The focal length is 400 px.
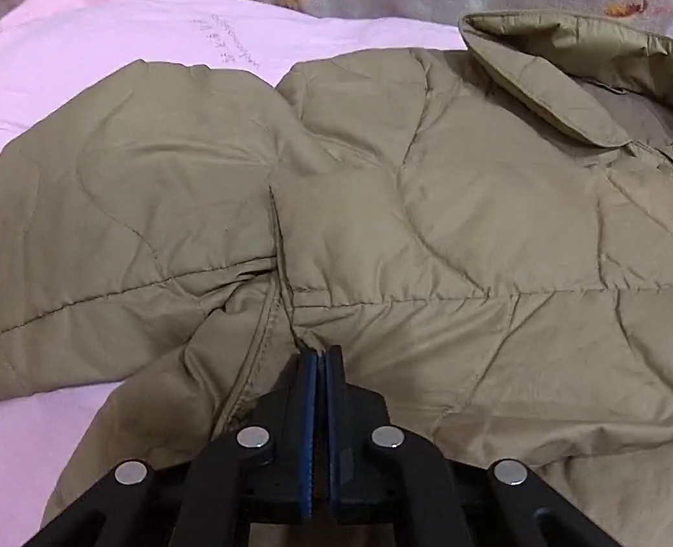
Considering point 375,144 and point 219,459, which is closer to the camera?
point 219,459

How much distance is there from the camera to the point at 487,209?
15.3 centimetres

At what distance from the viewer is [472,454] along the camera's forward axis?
10.4 centimetres

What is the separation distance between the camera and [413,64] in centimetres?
22.4

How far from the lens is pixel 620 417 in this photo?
4.07 inches

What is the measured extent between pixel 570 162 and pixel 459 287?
0.374 ft

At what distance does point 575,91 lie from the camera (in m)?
0.192

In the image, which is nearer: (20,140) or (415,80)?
(20,140)

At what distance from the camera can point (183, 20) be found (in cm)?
26.7

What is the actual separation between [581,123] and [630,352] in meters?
0.134

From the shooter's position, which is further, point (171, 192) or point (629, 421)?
point (171, 192)

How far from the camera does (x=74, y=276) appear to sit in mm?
120

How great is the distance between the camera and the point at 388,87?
0.206m

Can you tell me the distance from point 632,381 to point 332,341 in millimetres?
112

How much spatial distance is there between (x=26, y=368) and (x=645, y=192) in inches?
11.70

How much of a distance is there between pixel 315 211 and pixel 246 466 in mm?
96

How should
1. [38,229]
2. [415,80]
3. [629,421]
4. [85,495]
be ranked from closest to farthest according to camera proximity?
[85,495], [629,421], [38,229], [415,80]

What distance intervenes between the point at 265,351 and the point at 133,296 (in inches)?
1.95

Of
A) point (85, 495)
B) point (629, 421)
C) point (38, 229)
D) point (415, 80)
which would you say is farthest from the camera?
point (415, 80)

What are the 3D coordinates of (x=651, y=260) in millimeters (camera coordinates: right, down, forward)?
(144, -4, 140)

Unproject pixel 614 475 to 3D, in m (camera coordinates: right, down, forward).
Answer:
(0.095, 0.070, 0.097)

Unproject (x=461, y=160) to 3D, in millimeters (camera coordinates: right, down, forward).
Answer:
(58, -52, 172)

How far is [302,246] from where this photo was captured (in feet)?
0.444
